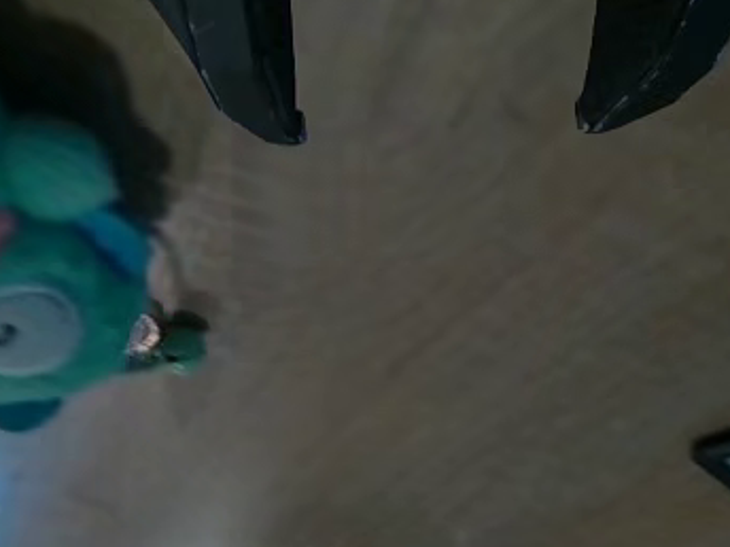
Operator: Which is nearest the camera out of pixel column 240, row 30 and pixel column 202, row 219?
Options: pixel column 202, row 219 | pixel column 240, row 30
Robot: pixel column 240, row 30
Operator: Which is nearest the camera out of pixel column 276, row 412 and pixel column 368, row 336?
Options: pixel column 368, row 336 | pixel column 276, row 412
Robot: pixel column 368, row 336
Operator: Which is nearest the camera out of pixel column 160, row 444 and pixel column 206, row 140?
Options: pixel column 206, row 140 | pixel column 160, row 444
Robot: pixel column 206, row 140
